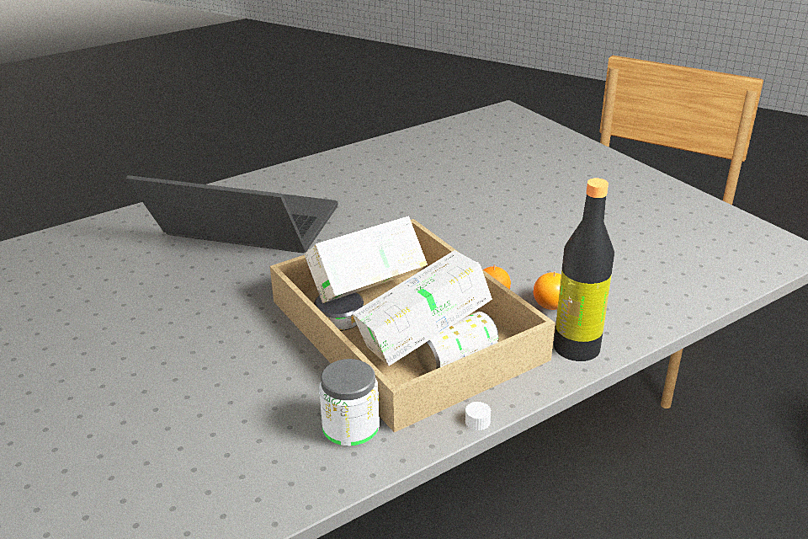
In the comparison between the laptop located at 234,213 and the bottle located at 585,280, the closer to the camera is the bottle.
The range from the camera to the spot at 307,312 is 1.39 m.
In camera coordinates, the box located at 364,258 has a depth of 1.42 m.
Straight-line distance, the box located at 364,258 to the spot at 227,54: 4.01 m.
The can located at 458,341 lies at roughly 1.31 m from the camera.
